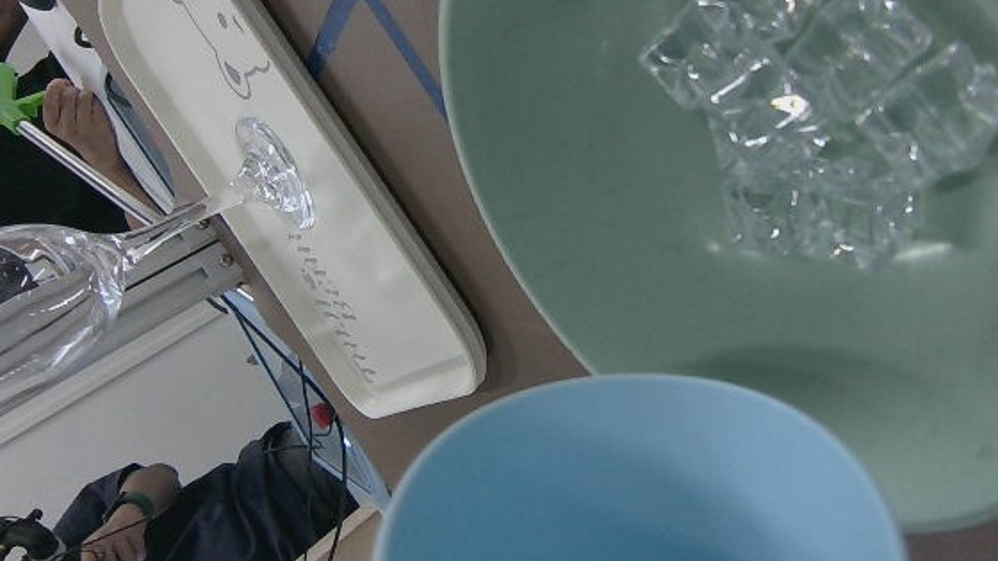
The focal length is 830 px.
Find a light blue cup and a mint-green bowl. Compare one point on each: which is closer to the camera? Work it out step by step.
Light blue cup: at (654, 494), depth ≈ 18.5 cm
Mint-green bowl: at (959, 364), depth ≈ 16.4 cm
Compare the depths: 16.4 < 18.5
Closer to the camera: mint-green bowl
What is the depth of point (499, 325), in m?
0.357
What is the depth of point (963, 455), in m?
0.147
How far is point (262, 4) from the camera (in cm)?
36.9
